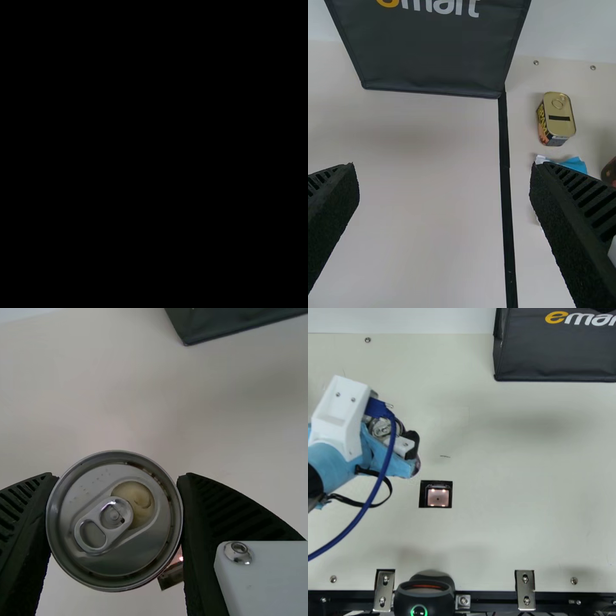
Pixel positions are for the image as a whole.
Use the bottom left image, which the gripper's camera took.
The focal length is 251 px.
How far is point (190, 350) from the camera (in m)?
0.390
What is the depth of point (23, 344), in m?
0.370
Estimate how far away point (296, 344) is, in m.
0.408
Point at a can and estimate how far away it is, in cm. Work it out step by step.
Pixel: (107, 561)
Edges: (114, 451), (114, 591)
Size in pixels = 591 − 451 = 140 px
Physical size ≈ 5.5 cm
Distance = focal length × physical size ÷ size in pixels = 251 × 5.5 ÷ 140 = 9.9 cm
